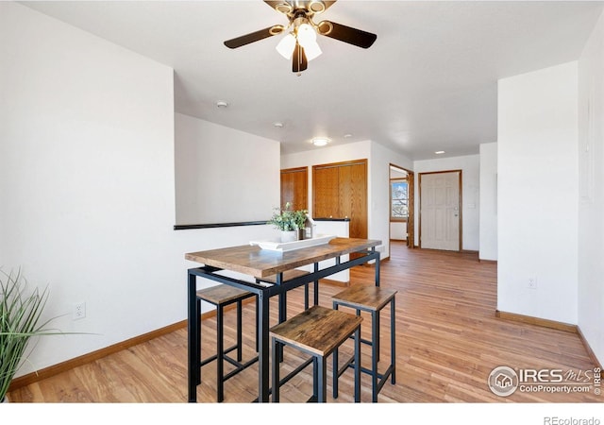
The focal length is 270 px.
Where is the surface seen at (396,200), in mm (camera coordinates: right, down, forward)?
(3059, -380, 8859)

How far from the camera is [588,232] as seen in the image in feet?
6.58

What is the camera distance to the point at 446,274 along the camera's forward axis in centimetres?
441

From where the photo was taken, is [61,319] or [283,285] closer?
[283,285]

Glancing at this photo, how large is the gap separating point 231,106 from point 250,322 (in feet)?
7.96

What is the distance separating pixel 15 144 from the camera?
1636mm

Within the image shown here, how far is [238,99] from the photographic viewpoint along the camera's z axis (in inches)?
121

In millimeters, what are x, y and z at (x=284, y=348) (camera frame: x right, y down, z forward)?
(-138, 1078, 2172)

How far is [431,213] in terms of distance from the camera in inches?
267

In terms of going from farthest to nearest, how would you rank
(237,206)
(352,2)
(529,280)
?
(237,206) → (529,280) → (352,2)

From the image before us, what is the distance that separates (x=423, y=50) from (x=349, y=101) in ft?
3.59

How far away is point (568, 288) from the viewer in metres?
2.36

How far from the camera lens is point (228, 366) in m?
1.93

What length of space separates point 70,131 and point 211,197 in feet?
7.14

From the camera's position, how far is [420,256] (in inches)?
234

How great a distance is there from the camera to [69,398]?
5.20 ft

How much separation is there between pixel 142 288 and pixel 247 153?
2.74 metres

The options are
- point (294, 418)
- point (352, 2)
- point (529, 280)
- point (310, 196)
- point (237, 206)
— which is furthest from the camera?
point (310, 196)

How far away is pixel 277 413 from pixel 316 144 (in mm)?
4366

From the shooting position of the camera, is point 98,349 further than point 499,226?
No

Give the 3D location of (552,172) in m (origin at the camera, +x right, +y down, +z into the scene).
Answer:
(2.18, -0.35, 2.39)

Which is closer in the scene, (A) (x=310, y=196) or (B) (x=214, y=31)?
(B) (x=214, y=31)

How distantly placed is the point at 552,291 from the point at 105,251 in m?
3.71
